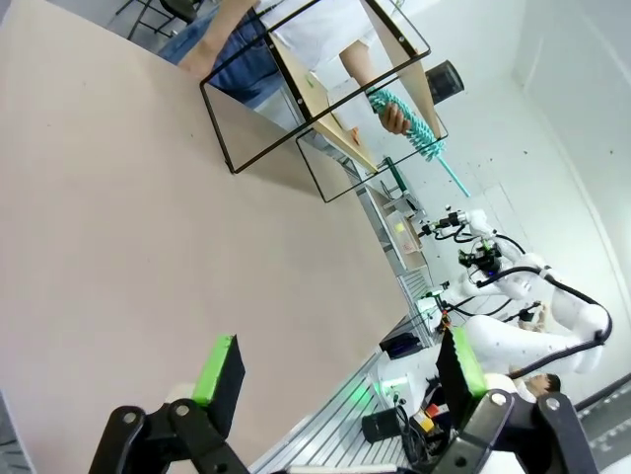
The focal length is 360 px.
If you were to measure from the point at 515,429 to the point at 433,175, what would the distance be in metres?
3.968

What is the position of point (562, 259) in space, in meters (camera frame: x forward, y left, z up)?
(3.112, -2.581, -0.176)

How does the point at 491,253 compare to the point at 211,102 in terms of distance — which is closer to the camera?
the point at 211,102

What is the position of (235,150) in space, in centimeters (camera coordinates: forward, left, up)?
(60.5, 14.2, 16.1)

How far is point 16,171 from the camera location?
222mm

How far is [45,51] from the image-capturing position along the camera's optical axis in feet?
0.931

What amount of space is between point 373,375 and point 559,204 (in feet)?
10.750

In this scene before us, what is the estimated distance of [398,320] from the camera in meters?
1.016

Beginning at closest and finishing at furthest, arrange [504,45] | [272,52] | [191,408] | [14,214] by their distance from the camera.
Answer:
[191,408] → [14,214] → [272,52] → [504,45]

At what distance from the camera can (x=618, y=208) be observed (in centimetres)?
243.7

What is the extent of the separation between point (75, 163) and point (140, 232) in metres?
0.099

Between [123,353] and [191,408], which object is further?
[123,353]

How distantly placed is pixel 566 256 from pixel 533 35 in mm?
2214

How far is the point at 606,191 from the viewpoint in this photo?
2541 mm

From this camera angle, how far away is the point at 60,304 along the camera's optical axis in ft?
0.730

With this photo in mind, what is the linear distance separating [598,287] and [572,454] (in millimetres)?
4075

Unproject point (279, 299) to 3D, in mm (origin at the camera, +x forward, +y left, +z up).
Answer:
(510, 52, -83)

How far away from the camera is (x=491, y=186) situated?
3483mm

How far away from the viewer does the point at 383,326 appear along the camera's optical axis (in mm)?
871

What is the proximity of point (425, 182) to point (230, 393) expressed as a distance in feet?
12.987

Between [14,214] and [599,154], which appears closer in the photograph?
[14,214]

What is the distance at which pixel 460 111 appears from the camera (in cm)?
360.2

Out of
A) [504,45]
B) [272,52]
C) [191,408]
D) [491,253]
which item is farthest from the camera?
[504,45]
